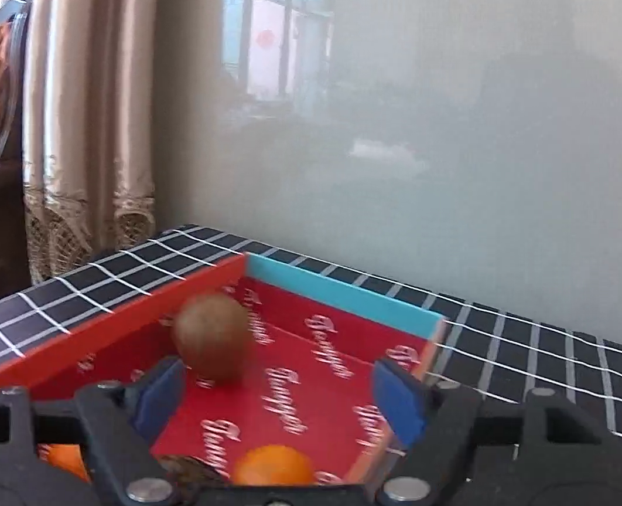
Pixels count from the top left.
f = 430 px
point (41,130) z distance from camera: 52cm.
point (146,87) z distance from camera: 55cm.
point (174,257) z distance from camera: 47cm.
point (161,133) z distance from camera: 64cm.
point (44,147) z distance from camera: 53cm.
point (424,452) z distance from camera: 7cm.
